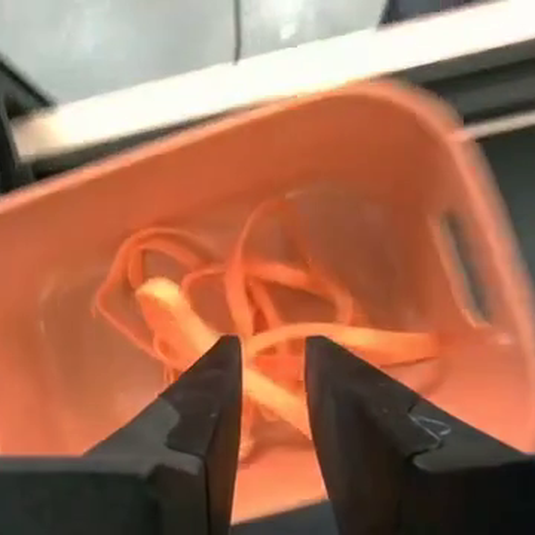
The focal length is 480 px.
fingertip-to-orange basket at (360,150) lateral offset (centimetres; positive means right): +2.7
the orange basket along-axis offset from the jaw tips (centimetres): 4.4
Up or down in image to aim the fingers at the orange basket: up
